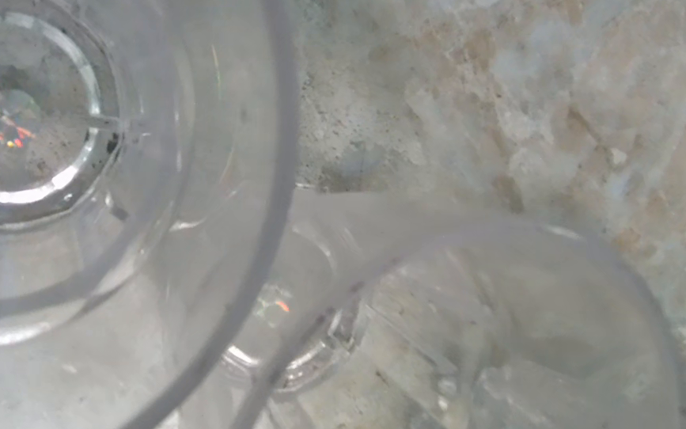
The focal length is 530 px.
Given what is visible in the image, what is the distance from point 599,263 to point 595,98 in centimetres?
5.7

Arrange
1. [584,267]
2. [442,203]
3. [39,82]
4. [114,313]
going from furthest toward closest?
[584,267] > [442,203] > [114,313] > [39,82]

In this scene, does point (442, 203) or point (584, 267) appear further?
point (584, 267)

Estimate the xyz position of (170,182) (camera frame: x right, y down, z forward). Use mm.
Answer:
(-50, -8, 146)

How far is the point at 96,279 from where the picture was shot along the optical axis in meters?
0.141

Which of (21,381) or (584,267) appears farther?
(584,267)

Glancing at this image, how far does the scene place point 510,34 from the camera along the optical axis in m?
0.193

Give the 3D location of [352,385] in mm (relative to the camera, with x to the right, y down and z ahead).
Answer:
(1, 51, 183)

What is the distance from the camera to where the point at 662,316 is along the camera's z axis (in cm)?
25.3

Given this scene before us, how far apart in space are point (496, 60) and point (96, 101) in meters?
0.132

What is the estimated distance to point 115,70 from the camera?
13.3 cm

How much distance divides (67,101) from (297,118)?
66mm

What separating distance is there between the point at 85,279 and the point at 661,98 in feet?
0.716

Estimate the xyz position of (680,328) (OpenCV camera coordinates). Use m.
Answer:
(0.132, 0.041, 0.260)

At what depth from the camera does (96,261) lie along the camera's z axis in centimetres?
14.0

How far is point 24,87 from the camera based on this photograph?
0.401ft

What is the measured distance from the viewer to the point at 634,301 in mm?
240

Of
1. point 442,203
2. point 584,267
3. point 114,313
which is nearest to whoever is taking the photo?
point 114,313

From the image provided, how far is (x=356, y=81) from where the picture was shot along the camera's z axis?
169 millimetres

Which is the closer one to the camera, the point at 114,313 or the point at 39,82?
the point at 39,82

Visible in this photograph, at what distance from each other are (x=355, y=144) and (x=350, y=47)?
0.028 m

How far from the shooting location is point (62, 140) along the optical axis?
0.129 meters

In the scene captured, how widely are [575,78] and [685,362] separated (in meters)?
0.129
